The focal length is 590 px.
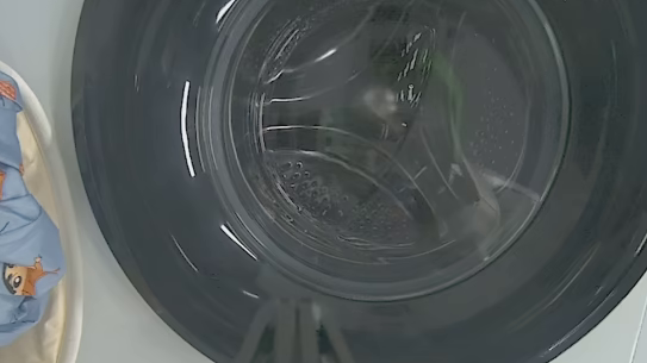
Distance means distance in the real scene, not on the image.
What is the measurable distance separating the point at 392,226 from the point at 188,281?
19.1 cm

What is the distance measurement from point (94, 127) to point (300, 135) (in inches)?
6.98

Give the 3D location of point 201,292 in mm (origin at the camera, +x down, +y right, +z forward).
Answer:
(101, -109, 515)

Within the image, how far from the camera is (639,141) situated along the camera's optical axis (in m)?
0.45

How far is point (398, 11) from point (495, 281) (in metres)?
0.24

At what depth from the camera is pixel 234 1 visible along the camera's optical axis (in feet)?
1.69

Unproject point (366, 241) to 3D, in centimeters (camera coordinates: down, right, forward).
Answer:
(5.6, 4.0, 53.6)

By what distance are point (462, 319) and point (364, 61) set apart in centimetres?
24.2

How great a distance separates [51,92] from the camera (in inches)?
20.35

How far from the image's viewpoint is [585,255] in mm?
471

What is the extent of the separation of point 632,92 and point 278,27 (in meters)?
0.29

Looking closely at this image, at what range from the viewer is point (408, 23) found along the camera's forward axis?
20.24 inches

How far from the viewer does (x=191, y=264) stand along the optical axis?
51.5 cm

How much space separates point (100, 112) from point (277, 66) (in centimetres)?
15.7

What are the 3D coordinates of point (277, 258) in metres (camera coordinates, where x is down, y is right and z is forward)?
(0.073, -0.042, 0.535)

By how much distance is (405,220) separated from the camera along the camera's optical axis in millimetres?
530

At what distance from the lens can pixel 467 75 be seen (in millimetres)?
512

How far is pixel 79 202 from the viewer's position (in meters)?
0.53
